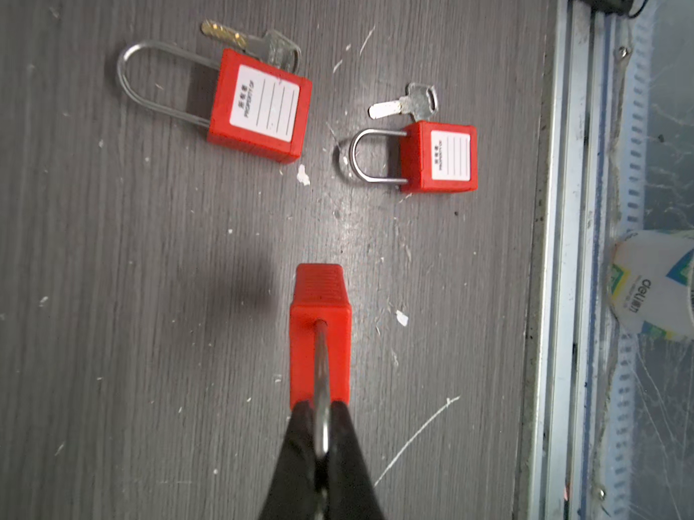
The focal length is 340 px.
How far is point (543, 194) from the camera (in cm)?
27.0
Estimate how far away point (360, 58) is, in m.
0.205
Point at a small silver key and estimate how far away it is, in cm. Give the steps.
Location: (270, 48)
Edge pixels: (212, 20), (299, 60)
Apparent span = sqrt((299 - 212)**2 + (60 - 20)**2) = 96 px
Physical span ~ 4.8 cm
Depth = focal length * physical span / apparent span = 340 * 4.8 / 96 = 17.0 cm
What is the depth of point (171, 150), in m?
0.165
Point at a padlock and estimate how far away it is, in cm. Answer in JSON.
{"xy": [437, 146], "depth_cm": 20.1}
